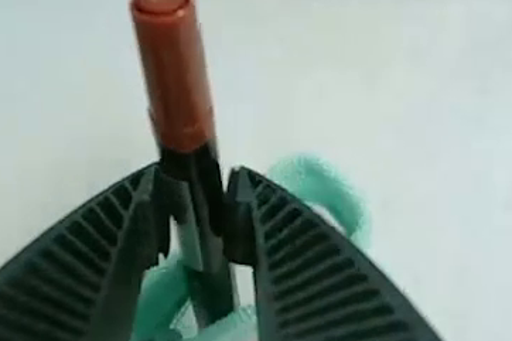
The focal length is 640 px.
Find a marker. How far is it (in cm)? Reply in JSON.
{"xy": [163, 9], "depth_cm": 12.2}
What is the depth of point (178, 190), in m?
0.140
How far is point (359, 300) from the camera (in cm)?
9.4
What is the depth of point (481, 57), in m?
0.398
